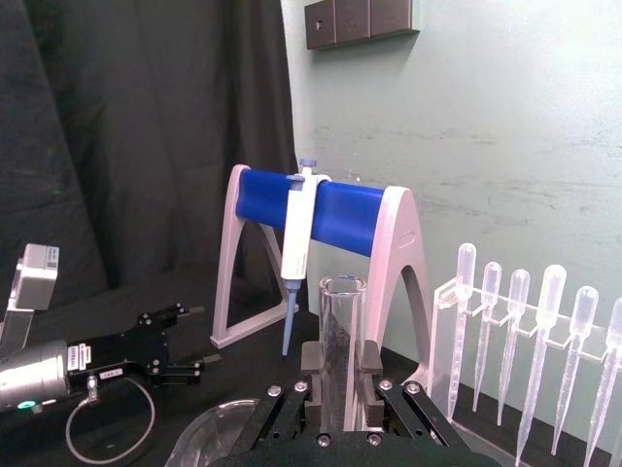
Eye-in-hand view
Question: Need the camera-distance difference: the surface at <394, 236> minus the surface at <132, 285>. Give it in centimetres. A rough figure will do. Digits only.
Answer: -45

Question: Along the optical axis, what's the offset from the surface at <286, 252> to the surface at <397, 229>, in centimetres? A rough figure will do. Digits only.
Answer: -7

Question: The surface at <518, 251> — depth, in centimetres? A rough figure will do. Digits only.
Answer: 69

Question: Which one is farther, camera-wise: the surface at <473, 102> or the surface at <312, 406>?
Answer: surface at <473, 102>

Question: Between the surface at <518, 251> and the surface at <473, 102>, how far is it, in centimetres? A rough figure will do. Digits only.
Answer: 28

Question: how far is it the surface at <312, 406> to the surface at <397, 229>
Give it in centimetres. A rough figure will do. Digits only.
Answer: 25

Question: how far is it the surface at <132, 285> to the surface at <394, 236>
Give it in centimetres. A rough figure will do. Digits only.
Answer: 66

